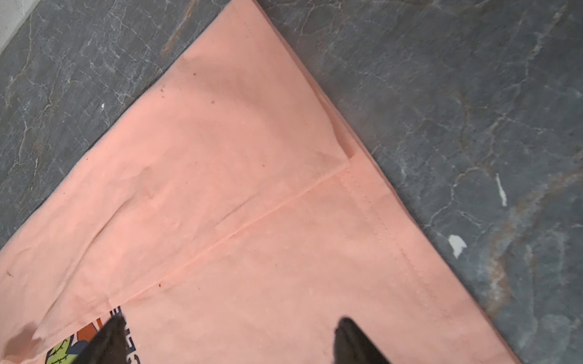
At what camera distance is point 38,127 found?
30.6cm

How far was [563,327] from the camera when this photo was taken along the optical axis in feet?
0.615

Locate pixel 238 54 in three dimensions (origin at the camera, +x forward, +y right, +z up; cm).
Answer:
(22.2, -3.9, 8.4)

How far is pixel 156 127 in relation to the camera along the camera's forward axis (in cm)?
24.6

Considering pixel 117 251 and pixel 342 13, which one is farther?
pixel 117 251

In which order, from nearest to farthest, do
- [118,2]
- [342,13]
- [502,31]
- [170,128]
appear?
1. [502,31]
2. [342,13]
3. [170,128]
4. [118,2]

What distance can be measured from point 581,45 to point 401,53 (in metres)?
0.077

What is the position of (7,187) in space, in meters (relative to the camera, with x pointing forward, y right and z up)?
(0.324, -0.320, -0.007)

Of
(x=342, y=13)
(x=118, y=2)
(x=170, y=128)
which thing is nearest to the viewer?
(x=342, y=13)

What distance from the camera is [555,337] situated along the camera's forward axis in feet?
0.618

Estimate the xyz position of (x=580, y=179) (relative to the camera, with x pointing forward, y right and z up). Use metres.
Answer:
(0.182, 0.132, 0.003)

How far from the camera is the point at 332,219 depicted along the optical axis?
0.710 ft

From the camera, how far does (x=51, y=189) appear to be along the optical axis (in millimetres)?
301

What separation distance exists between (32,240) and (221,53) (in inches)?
10.40

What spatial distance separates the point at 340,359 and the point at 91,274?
0.267 m

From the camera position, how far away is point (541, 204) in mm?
187

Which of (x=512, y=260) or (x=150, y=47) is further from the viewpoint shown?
(x=150, y=47)

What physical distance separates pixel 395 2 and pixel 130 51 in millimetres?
215

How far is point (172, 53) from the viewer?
0.827ft

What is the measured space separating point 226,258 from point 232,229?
0.067ft

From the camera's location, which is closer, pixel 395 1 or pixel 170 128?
pixel 395 1

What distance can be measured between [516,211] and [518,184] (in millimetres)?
13

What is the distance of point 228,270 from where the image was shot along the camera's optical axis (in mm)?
240
